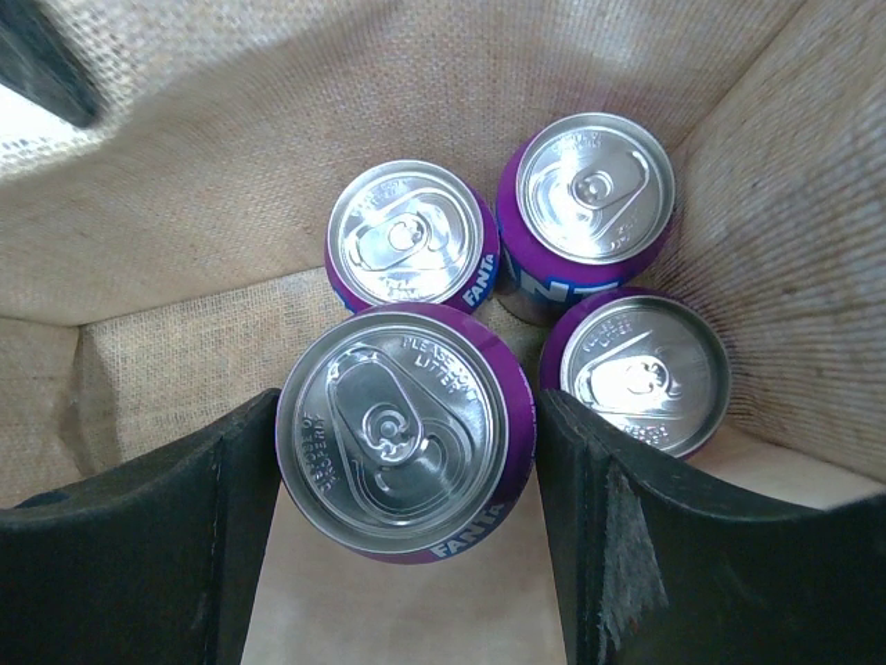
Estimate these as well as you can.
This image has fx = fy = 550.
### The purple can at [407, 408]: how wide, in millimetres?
approx. 60 millimetres

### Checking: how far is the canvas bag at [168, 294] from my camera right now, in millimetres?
approx. 283 millimetres

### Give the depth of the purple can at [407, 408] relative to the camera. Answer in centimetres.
approx. 12.3 centimetres

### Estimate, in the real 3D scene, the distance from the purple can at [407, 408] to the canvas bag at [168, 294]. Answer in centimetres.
approx. 21.3 centimetres

